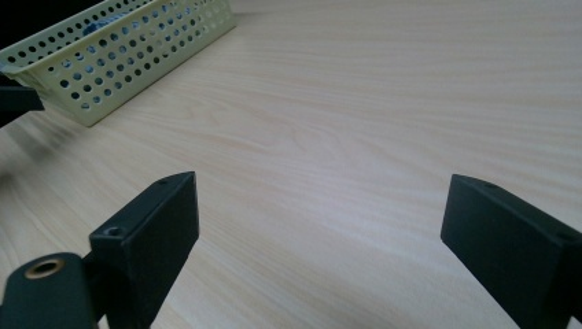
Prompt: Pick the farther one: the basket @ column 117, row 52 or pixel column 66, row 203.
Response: basket @ column 117, row 52

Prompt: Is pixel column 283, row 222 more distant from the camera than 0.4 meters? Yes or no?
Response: No.

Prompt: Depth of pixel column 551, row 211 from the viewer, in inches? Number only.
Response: 5.5

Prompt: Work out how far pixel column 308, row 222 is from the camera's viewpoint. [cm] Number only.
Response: 17.4

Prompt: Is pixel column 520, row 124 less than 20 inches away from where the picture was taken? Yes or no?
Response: Yes.

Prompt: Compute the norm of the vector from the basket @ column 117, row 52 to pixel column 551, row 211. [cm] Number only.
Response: 42.1

